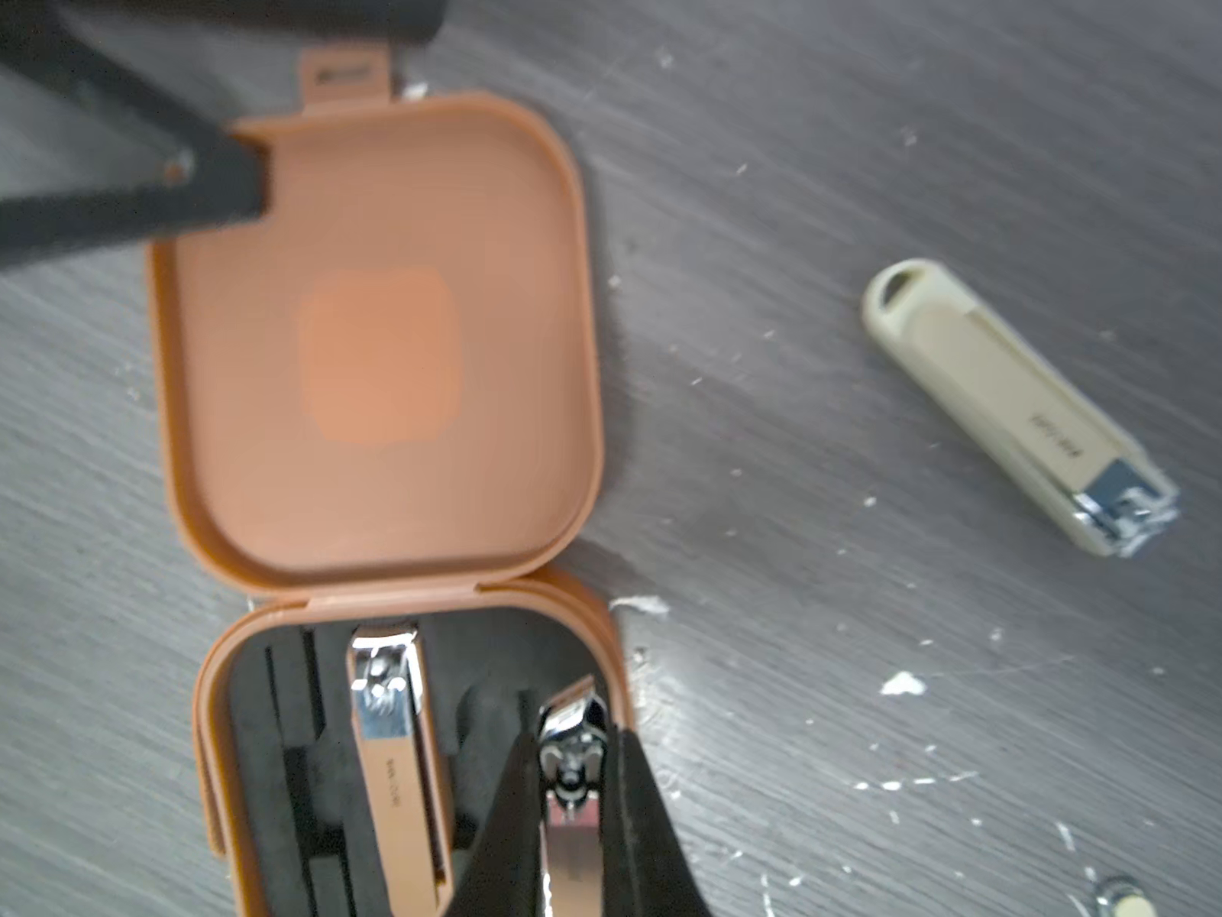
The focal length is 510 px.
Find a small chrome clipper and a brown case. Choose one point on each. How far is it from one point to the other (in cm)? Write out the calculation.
Small chrome clipper: pixel (1073, 460), depth ~ 11.8 cm
Brown case: pixel (375, 348), depth ~ 12.8 cm
Gap across the image ~ 16.7 cm
Depth gap = 12.8 - 11.8 = 1.0 cm
Total distance = sqrt(gap across the image**2 + depth gap**2) = sqrt(16.7**2 + 1.0**2) = 16.7 cm
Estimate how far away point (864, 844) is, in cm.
14.7
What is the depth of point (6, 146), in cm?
12.9
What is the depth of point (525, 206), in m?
0.125
